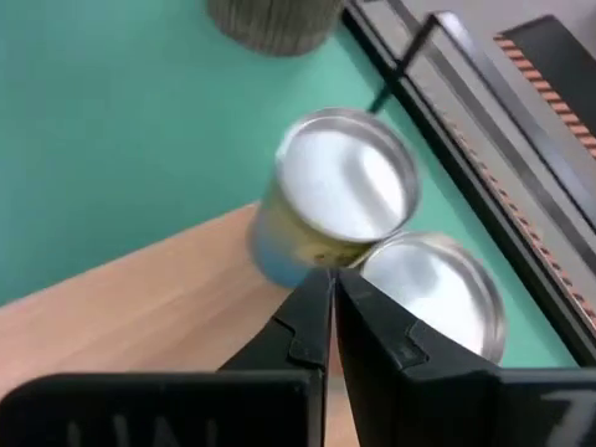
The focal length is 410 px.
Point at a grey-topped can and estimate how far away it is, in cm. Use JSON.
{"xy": [281, 26], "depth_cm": 34.2}
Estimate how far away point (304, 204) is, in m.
0.163
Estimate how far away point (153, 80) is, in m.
0.323
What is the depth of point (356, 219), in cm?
16.7
